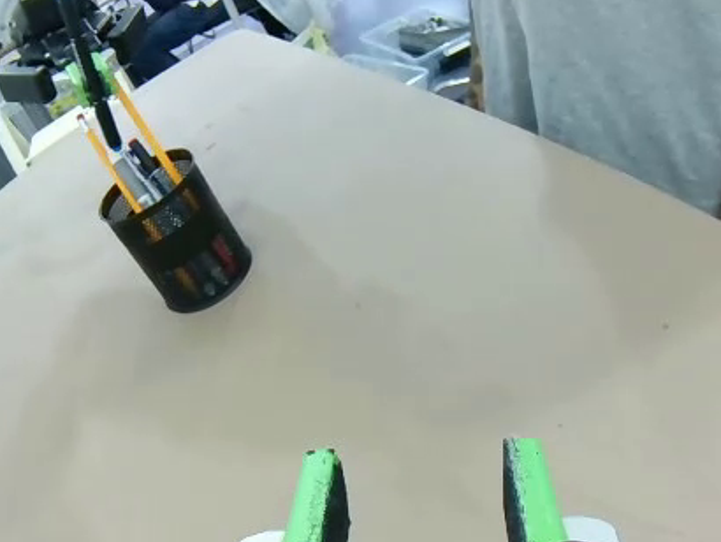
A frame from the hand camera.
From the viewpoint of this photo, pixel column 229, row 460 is 367 mm away.
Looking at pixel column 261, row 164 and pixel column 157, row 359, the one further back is pixel column 261, row 164.
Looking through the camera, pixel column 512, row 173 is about 470 mm away.
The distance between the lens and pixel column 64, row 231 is 684 mm.
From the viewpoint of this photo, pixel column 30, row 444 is 446 mm away.
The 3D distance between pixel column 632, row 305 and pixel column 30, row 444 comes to 446 mm.
